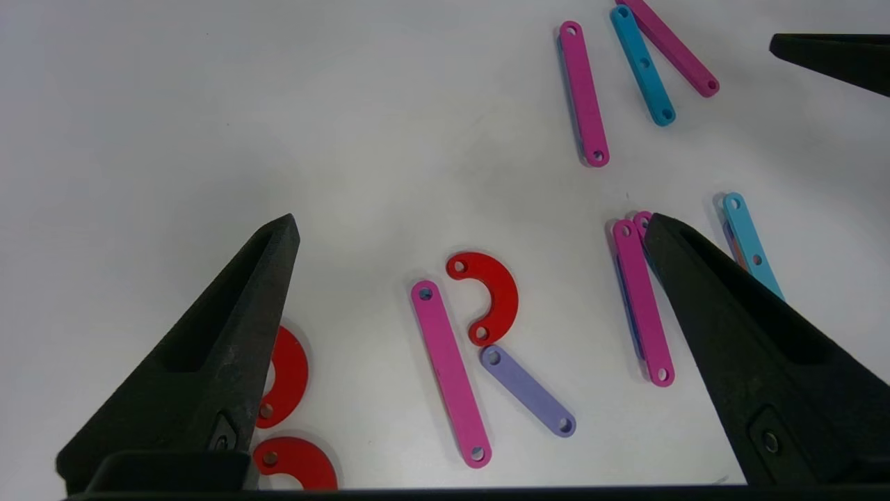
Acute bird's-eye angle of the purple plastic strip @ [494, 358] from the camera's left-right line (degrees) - 43°
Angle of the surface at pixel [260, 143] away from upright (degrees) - 90°
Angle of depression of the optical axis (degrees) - 74°
